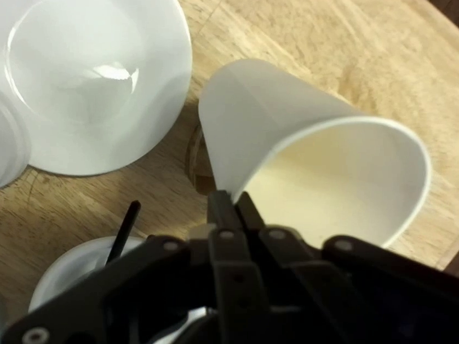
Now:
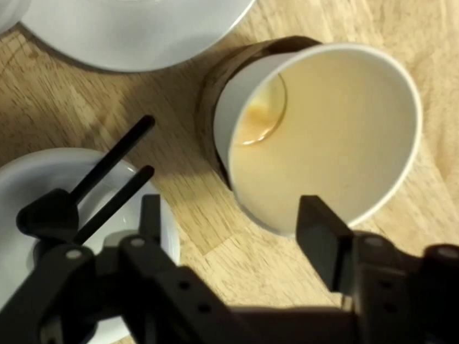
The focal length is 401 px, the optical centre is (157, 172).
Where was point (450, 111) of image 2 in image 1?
[396, 101]
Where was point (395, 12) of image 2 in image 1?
[309, 46]
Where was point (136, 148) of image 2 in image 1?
[140, 221]
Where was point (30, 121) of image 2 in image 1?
[59, 228]
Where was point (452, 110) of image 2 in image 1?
[397, 99]
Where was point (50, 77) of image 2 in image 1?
[62, 191]
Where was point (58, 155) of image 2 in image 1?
[83, 249]
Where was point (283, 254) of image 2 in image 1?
hidden
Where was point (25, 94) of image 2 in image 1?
[49, 210]
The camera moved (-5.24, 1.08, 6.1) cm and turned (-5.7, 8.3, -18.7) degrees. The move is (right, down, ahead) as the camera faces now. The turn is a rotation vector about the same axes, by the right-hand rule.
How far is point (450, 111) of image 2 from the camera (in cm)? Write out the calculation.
Same point in image 1: (396, 101)
Lens distortion: small
Corrected for the turn = (396, 101) rotated by (5.7, -8.3, 18.7) degrees = (342, 134)
Disparity in x = 342 - 450 = -108 px
Pixels from centre = 342 - 157 = 185 px
Depth = (focal length · move right - pixels from centre · move ahead) / disparity = (401 · (-5.24) - 185 · 6.1) / (-108) = (-2101.24 - 1128.5) / (-108) = -3229.74 / (-108) = 29.9 cm
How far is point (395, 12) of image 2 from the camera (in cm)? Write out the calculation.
Same point in image 1: (309, 46)
Lens distortion: small
Corrected for the turn = (309, 46) rotated by (5.7, -8.3, 18.7) degrees = (287, 55)
Disparity in x = 287 - 395 = -108 px
Pixels from centre = 287 - 157 = 130 px
Depth = (focal length · move right - pixels from centre · move ahead) / disparity = (401 · (-5.24) - 130 · 6.1) / (-108) = (-2101.24 - 793) / (-108) = -2894.24 / (-108) = 26.8 cm
